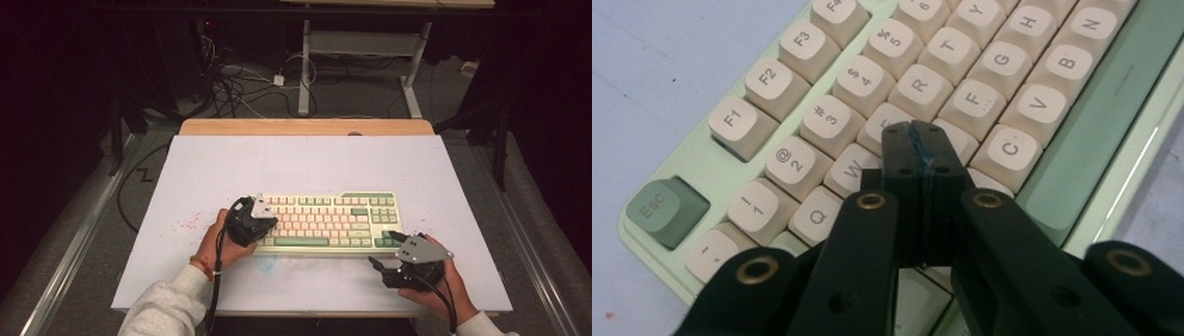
The range from the camera to the keyboard at pixel (997,72) is 114 mm.
The estimated distance from the green Esc key at pixel (666,210) to the keyboard at pixel (997,72) is 119 mm.
The depth gap between the green Esc key at pixel (666,210) and the farther spot at (672,313) is 26 mm.
The spot at (793,63) has a depth from the camera of 123 mm.
